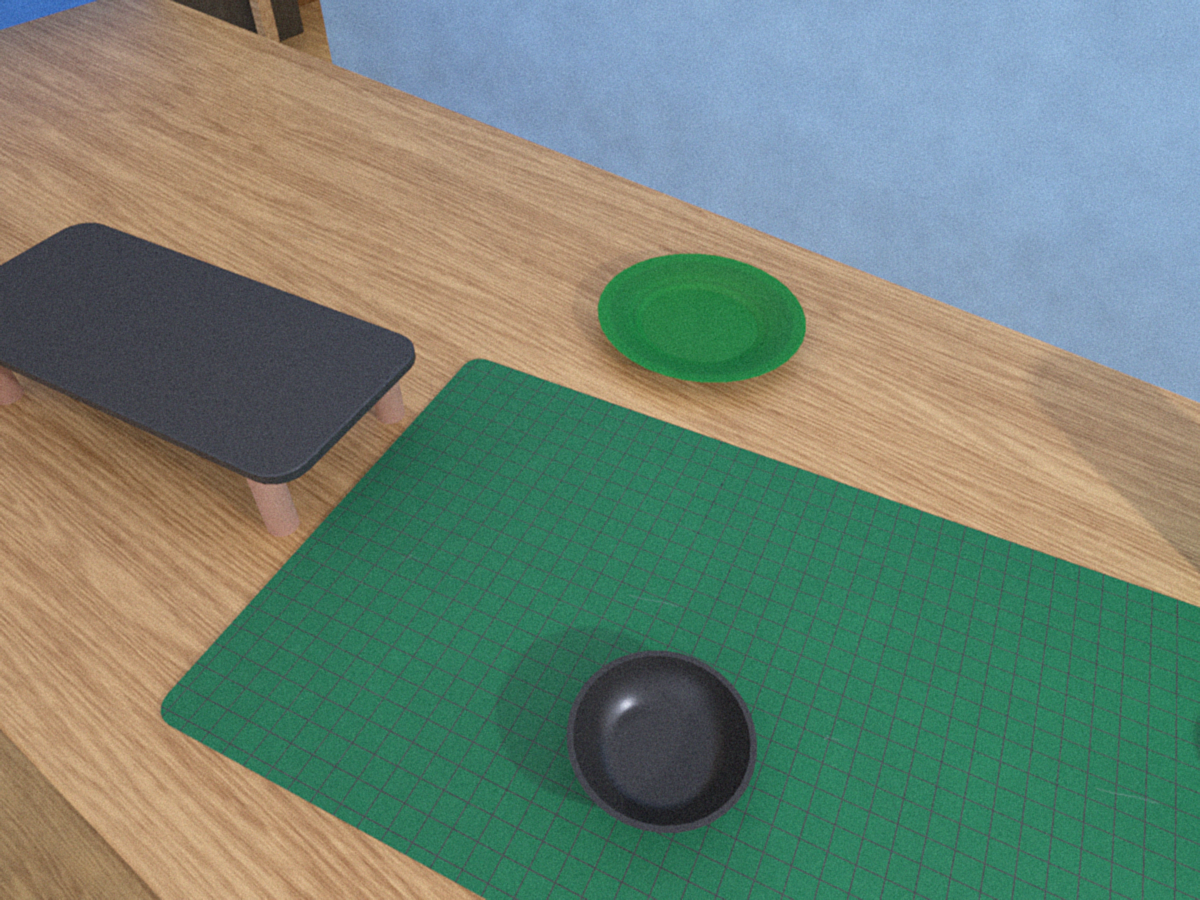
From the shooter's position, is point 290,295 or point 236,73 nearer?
point 290,295

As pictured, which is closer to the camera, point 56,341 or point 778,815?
point 778,815

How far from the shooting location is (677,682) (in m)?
0.420

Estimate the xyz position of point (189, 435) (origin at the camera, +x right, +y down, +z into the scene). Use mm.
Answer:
(-221, -8, 461)

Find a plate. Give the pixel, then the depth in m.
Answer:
[701,318], 0.639 m

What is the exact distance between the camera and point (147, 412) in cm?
47.2

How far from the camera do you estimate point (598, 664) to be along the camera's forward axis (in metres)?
0.442

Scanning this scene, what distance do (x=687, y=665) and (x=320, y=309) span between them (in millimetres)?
316

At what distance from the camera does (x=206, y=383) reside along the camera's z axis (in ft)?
1.606

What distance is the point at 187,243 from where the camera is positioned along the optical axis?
2.276 ft

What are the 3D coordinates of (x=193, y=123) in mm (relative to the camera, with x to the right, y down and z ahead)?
(-396, -318, 833)

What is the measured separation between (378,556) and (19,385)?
0.290 meters

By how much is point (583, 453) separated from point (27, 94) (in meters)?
0.746

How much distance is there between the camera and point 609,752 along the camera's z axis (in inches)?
15.96

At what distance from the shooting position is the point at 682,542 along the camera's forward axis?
49.8cm

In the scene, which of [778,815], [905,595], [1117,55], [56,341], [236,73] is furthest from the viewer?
[236,73]

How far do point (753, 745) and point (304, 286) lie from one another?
479mm

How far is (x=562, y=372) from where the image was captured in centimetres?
59.9
